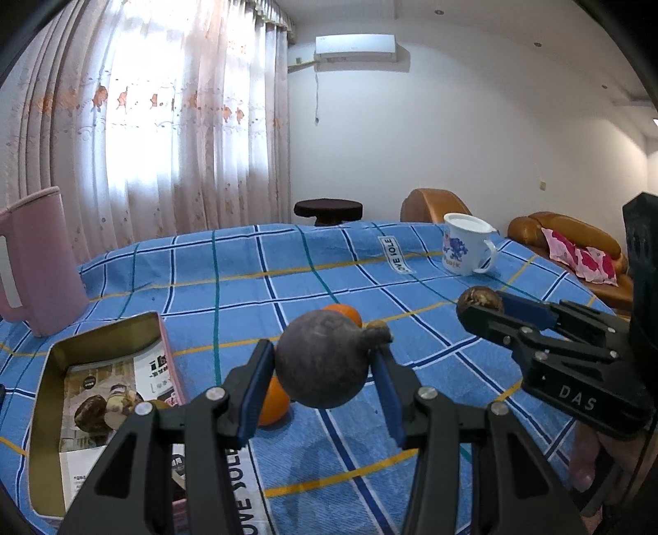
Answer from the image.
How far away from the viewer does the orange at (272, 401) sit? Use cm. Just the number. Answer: 16.3
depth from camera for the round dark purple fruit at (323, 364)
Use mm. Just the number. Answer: 100
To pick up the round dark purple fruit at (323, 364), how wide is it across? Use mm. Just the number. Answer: 43
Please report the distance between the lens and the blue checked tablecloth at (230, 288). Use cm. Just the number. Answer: 35.6
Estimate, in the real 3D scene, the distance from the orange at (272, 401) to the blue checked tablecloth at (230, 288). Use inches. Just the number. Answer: 9.1
